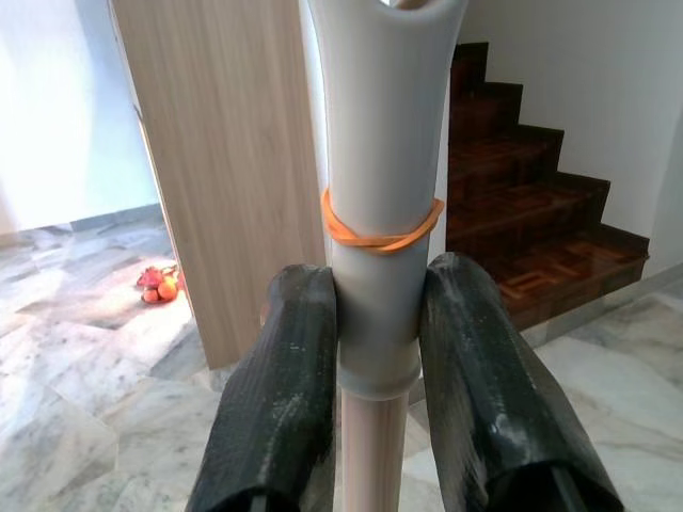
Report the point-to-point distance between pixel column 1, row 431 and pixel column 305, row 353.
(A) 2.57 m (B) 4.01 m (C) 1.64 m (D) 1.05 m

(C) 1.64 m

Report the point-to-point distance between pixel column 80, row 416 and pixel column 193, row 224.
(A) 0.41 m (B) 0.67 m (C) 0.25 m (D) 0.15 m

(B) 0.67 m

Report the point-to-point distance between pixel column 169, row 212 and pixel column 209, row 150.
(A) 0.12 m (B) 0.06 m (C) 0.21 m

(C) 0.21 m

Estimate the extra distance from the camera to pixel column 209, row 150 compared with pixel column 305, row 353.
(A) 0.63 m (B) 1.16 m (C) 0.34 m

(B) 1.16 m

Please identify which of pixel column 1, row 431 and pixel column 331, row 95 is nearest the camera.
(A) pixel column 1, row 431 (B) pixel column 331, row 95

(B) pixel column 331, row 95

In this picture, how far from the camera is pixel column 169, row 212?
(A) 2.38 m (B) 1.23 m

(B) 1.23 m

